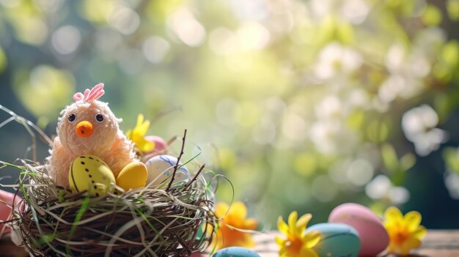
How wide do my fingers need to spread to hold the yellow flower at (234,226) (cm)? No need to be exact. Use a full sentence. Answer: The true width of the yellow flower at (234,226) is 5 cm.
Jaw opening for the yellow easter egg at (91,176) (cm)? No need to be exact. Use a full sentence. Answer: The yellow easter egg at (91,176) has a width of 4 cm.
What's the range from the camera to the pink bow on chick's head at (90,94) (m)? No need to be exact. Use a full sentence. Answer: Along the camera's viewing axis, the pink bow on chick's head at (90,94) is 0.80 m out.
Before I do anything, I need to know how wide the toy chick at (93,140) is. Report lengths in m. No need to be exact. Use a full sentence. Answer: The toy chick at (93,140) is approximately 0.08 m in width.
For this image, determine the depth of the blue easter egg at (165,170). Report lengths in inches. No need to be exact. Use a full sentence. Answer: The camera is separated from the blue easter egg at (165,170) by 33 in.
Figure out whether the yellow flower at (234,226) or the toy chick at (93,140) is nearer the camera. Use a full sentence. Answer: When the toy chick at (93,140) and the yellow flower at (234,226) are compared by distance to the camera, the closer is the toy chick.
